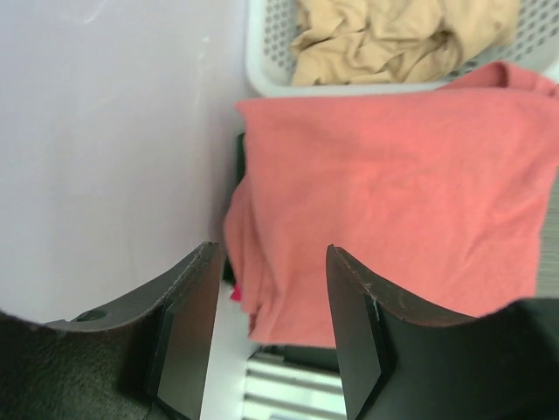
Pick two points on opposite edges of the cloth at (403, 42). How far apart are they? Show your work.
Actual size ≈ 20.1 cm
Edge pixels: (293, 42), (511, 42)
Apparent size = 511 − 293 = 218 px
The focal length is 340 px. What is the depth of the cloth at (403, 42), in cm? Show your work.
Depth = focal length × actual size ÷ apparent size = 340 × 20.1 ÷ 218 = 31.3 cm
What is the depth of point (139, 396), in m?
0.067
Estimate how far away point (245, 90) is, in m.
0.341
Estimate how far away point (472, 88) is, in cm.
22.8
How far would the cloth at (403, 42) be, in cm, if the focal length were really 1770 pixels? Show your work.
Depth = focal length × actual size ÷ apparent size = 1770 × 20.1 ÷ 218 = 163.2 cm
